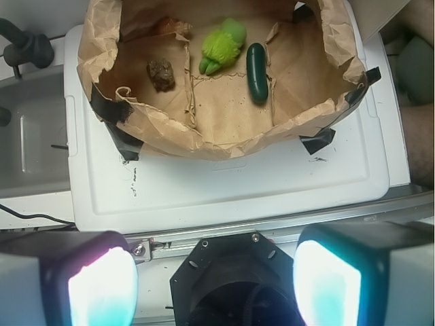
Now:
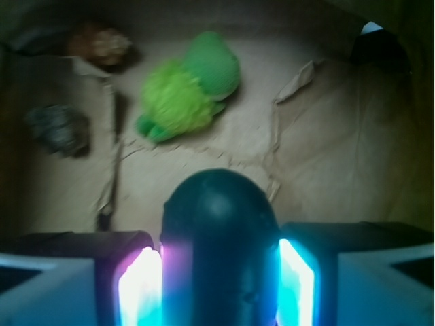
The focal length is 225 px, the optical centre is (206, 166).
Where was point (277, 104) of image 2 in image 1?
[266, 43]
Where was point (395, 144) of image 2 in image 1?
[320, 52]
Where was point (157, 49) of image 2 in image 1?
[200, 31]
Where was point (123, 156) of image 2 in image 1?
[194, 85]
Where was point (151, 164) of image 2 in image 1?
[209, 86]
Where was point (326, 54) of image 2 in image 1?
[281, 21]
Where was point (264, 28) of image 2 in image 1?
[251, 14]
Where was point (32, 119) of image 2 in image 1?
[150, 66]
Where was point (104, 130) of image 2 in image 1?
[185, 70]
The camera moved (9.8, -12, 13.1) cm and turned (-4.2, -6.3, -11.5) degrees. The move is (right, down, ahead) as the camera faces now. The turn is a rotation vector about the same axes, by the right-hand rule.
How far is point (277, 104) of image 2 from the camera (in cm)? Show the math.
Match in image 1: (266, 43)
Lens distortion: small
With the camera's turn undone = (266, 43) rotated by (4.2, 6.3, 11.5) degrees = (324, 33)
Disparity in y = 33 - 104 = -71 px
Pixels from centre = 33 - 166 = -133 px
Depth = (focal length × move down - pixels from centre × move ahead) / disparity = (225 × (-12) - (-133) × 13.1) / (-71) = (-2700 - (-1742.3)) / (-71) = -957.7 / (-71) = 13.5 cm
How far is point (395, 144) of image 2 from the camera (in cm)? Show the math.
Match in image 1: (320, 52)
Lens distortion: too large to triangulate
Estimated depth ≈ 12.1 cm
